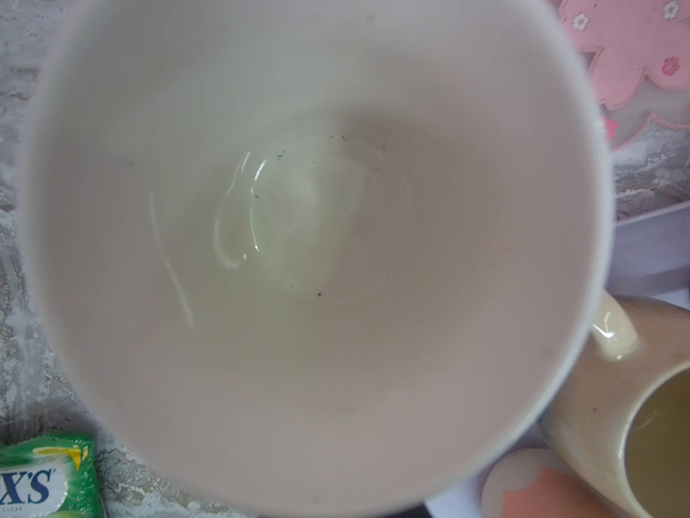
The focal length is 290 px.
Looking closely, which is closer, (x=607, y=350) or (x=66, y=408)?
(x=607, y=350)

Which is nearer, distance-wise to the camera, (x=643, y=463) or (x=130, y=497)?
(x=643, y=463)

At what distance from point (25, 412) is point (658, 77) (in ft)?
1.676

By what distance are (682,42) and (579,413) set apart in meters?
0.231

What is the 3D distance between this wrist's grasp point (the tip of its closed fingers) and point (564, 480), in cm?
18.3

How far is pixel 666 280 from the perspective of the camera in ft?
0.673

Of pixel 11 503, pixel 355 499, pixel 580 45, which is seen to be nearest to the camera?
pixel 355 499

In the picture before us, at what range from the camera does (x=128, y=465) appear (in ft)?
0.770

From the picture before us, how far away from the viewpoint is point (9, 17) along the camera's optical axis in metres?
0.193

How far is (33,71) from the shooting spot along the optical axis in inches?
7.76

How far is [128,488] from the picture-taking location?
9.32 inches

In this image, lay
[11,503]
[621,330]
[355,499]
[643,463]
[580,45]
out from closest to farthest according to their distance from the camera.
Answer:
[355,499], [621,330], [643,463], [580,45], [11,503]

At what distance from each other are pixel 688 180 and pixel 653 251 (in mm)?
50

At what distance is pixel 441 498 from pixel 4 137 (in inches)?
15.99

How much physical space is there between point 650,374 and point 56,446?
36.4 cm

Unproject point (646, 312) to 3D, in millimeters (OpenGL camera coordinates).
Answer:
(152, -25, -146)

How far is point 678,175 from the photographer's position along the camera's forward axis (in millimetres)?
198

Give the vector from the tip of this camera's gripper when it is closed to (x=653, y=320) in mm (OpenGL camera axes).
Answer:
(150, 22, -45)

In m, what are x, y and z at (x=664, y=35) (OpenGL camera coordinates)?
(0.207, 0.135, -0.185)

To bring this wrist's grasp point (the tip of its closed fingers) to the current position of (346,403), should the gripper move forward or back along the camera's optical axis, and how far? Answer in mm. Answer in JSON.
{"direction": "back", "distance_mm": 26}

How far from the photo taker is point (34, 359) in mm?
224

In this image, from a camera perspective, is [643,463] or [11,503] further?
[11,503]

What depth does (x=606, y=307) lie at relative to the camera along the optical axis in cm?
13.1

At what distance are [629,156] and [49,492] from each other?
0.467 meters

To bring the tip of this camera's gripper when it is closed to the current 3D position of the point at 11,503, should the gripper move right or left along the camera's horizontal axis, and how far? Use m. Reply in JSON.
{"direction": "left", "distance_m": 0.240}

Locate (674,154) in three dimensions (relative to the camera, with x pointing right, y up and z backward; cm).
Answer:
(22.6, 6.7, -19.7)

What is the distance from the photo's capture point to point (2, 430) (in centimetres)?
23.2
